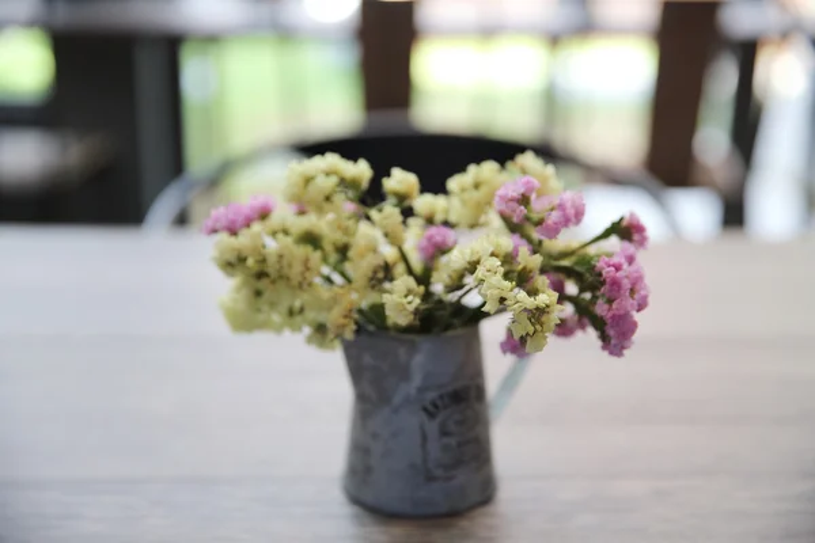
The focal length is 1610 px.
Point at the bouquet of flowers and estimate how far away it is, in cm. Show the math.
Position in the image: (428, 257)
Opposite edges: (216, 245), (640, 269)
Size in the image = √((640 − 216)² + (269 − 245)²) = 425 px
Physical size ≈ 23.1 cm
Distance from the camera = focal length × physical size ÷ size in the image = 1610 × 23.1 ÷ 425 = 87.5 cm
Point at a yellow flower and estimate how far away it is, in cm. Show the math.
Position in the image: (326, 182)
Opposite edges: (285, 188), (372, 174)
Size in the image = √((372 − 285)² + (188 − 174)²) = 88 px
Physical size ≈ 4.7 cm
Distance from the camera = focal length × physical size ÷ size in the image = 1610 × 4.7 ÷ 88 = 86.0 cm
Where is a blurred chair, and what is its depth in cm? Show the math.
Position in the image: (404, 154)
Opposite edges: (159, 194), (648, 174)
Size in the image = √((648 − 159)² + (194 − 174)²) = 489 px
Physical size ≈ 47.5 cm
Distance from the camera = focal length × physical size ÷ size in the image = 1610 × 47.5 ÷ 489 = 156.4 cm
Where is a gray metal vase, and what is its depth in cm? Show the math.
Position in the image: (419, 424)
Opposite edges: (413, 335), (424, 516)
Size in the image = √((424 − 413)² + (516 − 335)²) = 181 px
Physical size ≈ 10.1 cm
Distance from the camera = focal length × physical size ÷ size in the image = 1610 × 10.1 ÷ 181 = 89.8 cm
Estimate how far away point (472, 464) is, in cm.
91.9
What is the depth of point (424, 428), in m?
0.895
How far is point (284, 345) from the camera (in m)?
1.173
